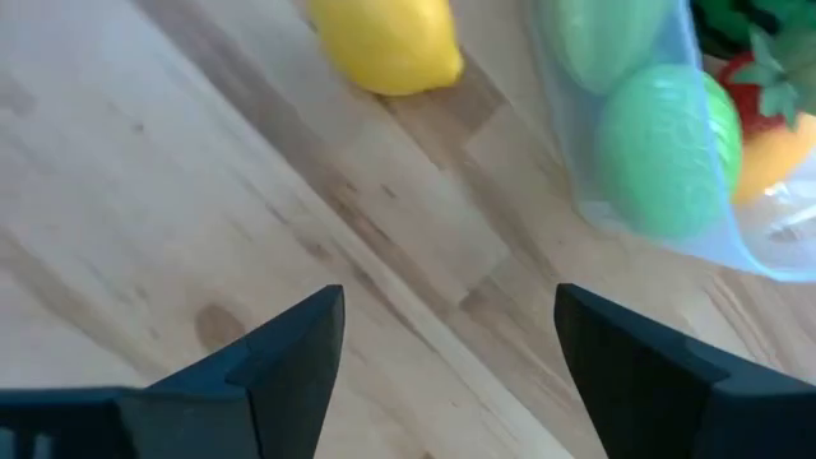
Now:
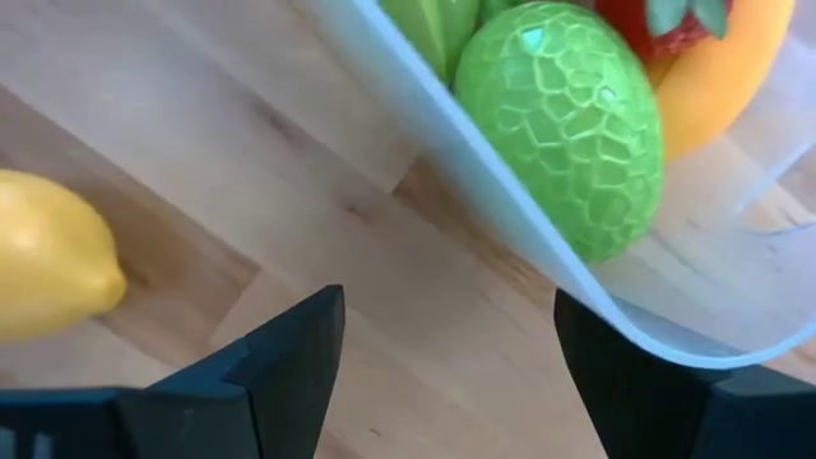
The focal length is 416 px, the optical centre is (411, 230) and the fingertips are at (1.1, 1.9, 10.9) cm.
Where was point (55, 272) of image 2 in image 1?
[440, 53]
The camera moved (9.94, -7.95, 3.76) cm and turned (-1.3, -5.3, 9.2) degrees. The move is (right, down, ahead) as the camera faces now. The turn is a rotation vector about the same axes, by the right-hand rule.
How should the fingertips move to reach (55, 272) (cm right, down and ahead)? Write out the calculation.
Match in image 1: (440, 53)
Lens distortion: small
Without the rotation = (440, 53) rotated by (1.3, 5.3, -9.2) degrees = (449, 35)
Parallax in x = 449 - 55 = 394 px
Pixels from centre = 449 - 411 = 38 px
Depth = (focal length · move right - pixels from centre · move ahead) / parallax = (416 · 9.94 - 38 · 3.76) / 394 = (4135.04 - 142.88) / 394 = 3992.16 / 394 = 10.1 cm
Right of the camera ≈ -8.8 cm
Down from the camera ≈ 1.0 cm
Offset = (right, down, depth) - fingertips = (-8.8, 1.0, 10.1) - (1.1, 1.9, 10.9) = (-9.9, -0.9, -0.8) cm
Would the fingertips close on that exact spot? no
